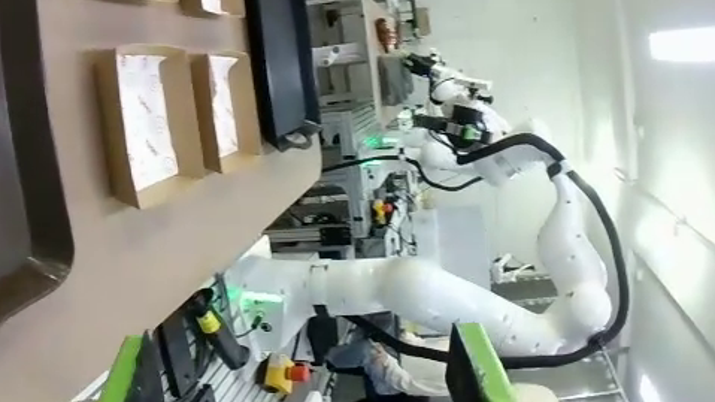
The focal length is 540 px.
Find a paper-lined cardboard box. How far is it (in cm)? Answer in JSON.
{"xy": [144, 81], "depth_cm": 52.3}
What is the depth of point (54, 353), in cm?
36.8
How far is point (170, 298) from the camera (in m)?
0.539
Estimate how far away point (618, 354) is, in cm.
361.4
